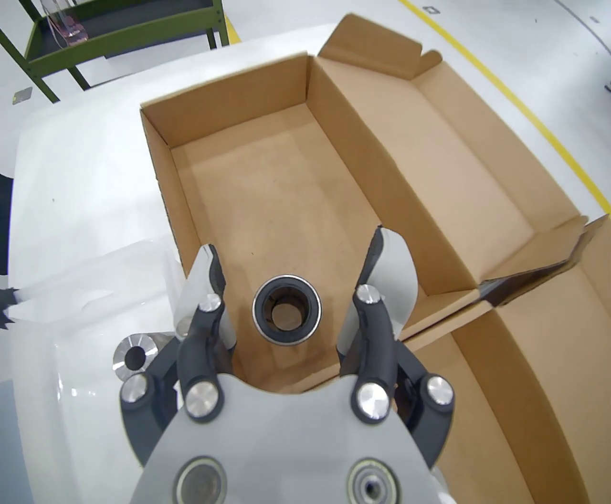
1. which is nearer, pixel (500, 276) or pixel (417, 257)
Pixel (500, 276).
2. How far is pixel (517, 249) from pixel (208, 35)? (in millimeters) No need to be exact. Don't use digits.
One thousand four hundred thirty millimetres.
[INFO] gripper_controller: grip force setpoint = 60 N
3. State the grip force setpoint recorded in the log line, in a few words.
60 N
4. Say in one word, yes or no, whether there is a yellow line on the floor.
Yes
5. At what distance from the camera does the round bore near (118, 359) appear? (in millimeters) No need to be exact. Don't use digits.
One hundred seventy-eight millimetres.
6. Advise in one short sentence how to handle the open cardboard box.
Lift it gently with support from below so the thin cardboard does not bend.
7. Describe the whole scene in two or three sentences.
A two-fingered gripper is positioned above an open cardboard box, with a round dark ring-shaped part between its fingers. The box sits on a white table beside a clear plastic bag and a small metal cylinder, with another cardboard box at the lower right. In the background there is a green cart and a pale floor with yellow lines.
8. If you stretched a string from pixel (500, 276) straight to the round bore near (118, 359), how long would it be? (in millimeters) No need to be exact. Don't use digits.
Three hundred thirteen millimetres.
